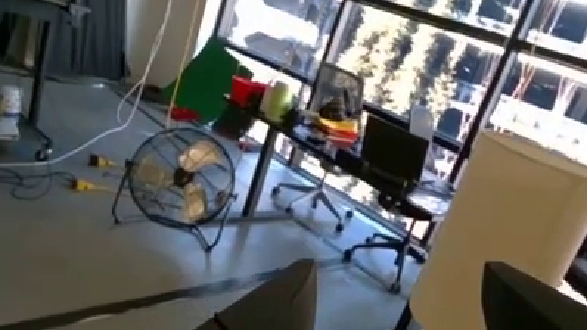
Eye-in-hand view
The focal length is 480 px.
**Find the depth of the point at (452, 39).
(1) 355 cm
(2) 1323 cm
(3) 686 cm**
(1) 355 cm

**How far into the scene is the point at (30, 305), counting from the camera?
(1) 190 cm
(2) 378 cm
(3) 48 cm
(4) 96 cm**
(1) 190 cm

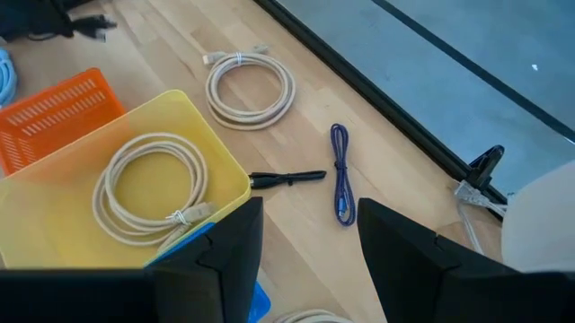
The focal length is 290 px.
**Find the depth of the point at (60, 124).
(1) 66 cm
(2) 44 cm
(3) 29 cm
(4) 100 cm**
(2) 44 cm

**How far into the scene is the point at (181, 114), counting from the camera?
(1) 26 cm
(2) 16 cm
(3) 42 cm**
(3) 42 cm

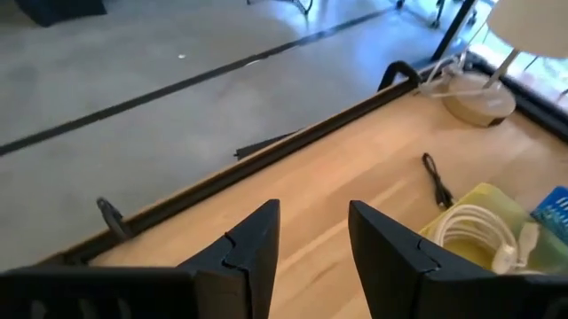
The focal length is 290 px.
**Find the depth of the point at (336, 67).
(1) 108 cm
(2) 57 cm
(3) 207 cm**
(3) 207 cm

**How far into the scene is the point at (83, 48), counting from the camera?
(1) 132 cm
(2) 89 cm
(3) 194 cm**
(3) 194 cm

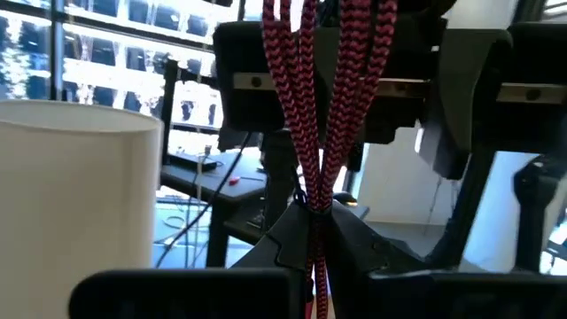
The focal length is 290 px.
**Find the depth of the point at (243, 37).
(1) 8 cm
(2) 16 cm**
(2) 16 cm

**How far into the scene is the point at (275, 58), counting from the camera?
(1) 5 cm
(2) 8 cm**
(2) 8 cm

